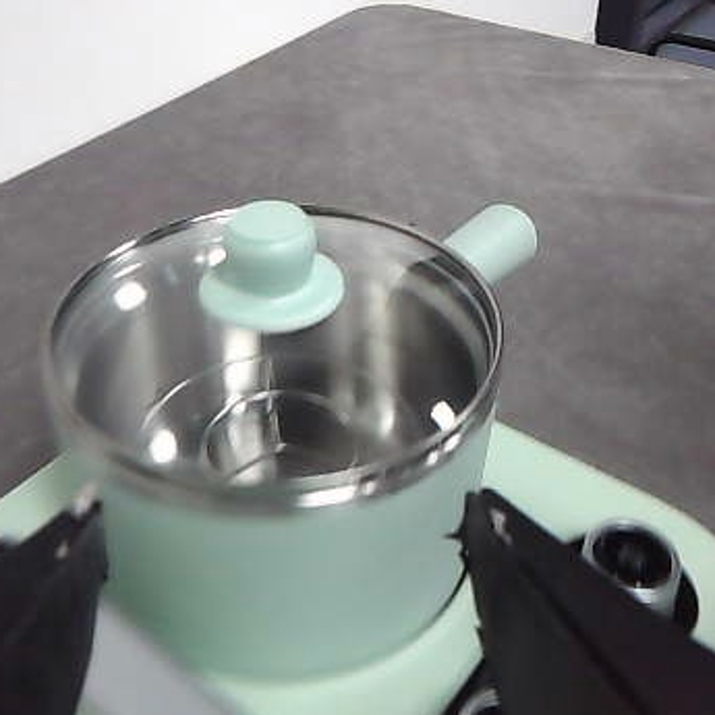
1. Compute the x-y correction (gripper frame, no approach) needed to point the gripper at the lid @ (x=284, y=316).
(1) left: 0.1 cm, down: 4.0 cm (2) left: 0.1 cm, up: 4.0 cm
(1) left: 0.1 cm, down: 4.0 cm
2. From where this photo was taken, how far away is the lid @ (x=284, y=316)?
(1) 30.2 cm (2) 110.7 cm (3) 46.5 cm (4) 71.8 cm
(1) 30.2 cm
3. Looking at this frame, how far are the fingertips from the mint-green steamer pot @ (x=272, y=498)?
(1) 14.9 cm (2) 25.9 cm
(1) 14.9 cm
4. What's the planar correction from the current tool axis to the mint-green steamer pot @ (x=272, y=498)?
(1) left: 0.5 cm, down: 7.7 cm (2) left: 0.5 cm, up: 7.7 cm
(1) left: 0.5 cm, down: 7.7 cm
